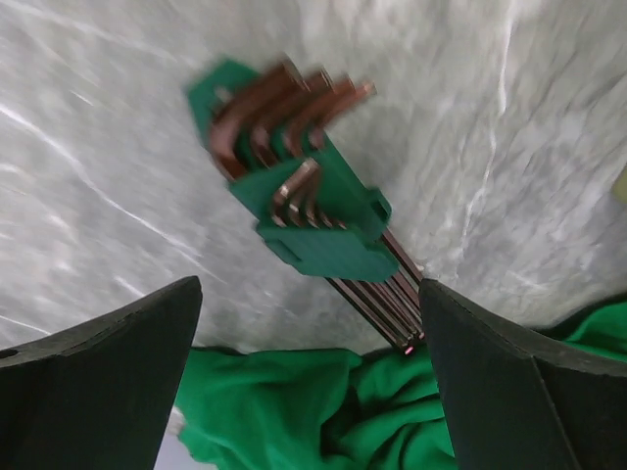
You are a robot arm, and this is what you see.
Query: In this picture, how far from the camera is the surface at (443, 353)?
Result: 11 centimeters
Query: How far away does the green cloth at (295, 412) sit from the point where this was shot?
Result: 22 centimeters
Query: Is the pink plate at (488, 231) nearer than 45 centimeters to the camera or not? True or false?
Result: Not in view
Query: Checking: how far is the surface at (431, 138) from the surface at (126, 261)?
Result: 16 centimeters
